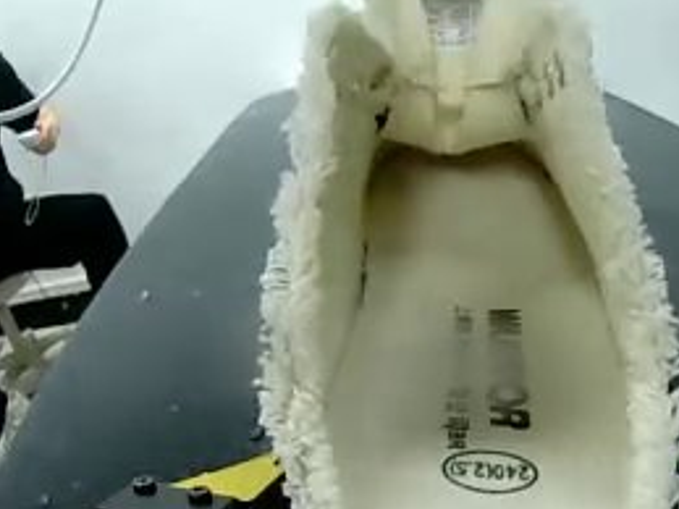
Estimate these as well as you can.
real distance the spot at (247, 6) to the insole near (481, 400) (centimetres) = 148.1
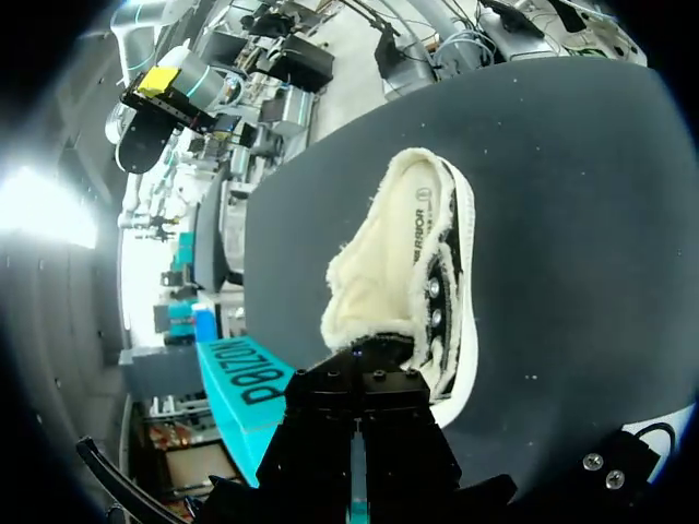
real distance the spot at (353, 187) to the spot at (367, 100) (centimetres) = 136.0
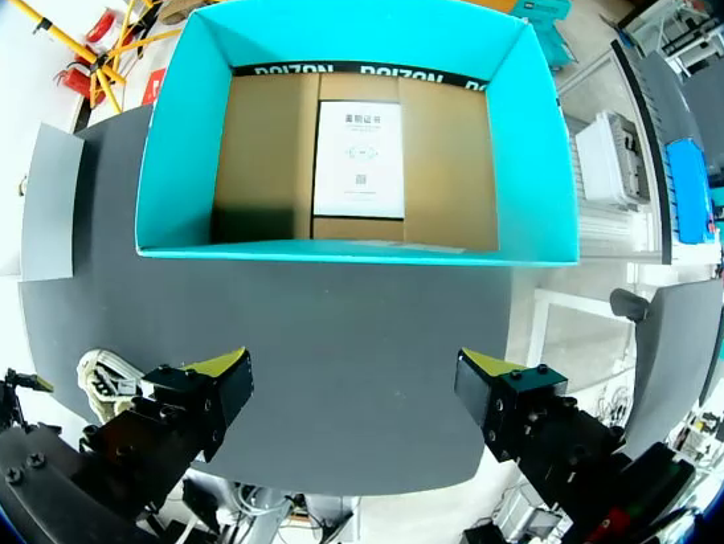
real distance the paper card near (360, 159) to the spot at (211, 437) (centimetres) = 34.2
